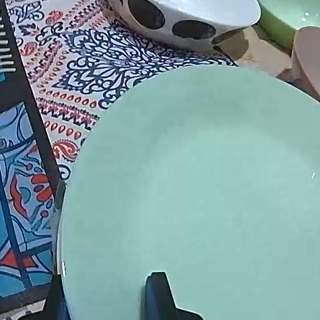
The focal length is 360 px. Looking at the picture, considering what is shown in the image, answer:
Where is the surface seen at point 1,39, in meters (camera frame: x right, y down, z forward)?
(-0.121, -0.098, 0.248)

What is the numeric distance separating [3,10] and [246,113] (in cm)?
22.5

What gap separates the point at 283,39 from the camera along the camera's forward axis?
0.340 m

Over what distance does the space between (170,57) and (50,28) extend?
0.319 feet

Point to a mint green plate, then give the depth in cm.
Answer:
[233,239], 14.9 cm

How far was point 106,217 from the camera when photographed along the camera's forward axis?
121mm

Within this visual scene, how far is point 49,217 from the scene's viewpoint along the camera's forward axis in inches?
6.77

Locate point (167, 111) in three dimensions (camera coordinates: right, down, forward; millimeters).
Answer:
(4, -21, 155)

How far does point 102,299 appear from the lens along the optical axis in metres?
0.104

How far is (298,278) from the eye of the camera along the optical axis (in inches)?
5.91

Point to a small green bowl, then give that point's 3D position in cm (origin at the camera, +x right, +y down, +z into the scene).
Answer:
[308,2], at (19.3, -20.2, 39.3)

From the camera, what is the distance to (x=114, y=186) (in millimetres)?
129

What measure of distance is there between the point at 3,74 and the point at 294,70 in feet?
0.676

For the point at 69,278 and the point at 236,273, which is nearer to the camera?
the point at 69,278

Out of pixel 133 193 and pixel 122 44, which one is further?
pixel 122 44

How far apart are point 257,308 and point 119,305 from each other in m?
0.064

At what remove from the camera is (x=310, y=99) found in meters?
0.187

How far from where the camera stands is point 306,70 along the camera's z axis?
274mm

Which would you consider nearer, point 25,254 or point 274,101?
point 25,254
